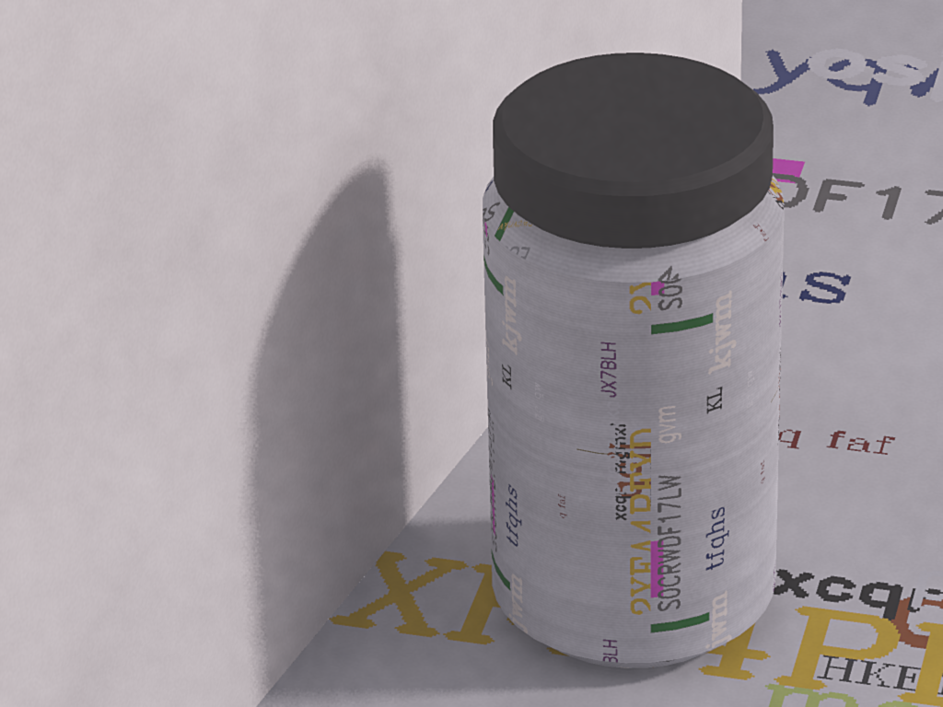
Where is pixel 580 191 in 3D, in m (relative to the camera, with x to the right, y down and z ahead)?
(0.021, -0.031, 0.742)

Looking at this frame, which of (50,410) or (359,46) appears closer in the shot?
(50,410)

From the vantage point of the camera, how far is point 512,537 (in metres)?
0.799

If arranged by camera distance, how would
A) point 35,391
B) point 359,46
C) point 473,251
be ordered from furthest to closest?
point 473,251 > point 359,46 > point 35,391

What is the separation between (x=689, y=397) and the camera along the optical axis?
0.765 metres

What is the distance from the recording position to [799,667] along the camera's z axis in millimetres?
806

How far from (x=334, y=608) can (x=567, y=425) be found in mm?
84

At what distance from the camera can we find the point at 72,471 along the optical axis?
70.2cm

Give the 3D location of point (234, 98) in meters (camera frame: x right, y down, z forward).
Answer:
(-0.045, -0.048, 0.728)

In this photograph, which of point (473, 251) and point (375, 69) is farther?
point (473, 251)

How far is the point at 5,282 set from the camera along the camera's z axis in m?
0.664

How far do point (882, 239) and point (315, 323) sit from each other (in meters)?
0.211

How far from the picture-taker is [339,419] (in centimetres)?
80.6

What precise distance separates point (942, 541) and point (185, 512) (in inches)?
7.23

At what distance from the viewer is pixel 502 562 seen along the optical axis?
80.8 cm

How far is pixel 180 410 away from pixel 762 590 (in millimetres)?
142

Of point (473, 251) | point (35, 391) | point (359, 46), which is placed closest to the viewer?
point (35, 391)

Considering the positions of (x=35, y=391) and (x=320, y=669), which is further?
(x=320, y=669)

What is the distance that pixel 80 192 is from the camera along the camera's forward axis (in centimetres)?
68.1

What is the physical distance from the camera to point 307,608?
31.98 inches

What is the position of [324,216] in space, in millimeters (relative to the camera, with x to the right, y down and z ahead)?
(-30, -27, 777)

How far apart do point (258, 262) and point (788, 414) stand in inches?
6.95

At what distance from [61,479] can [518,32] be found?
19.6 centimetres
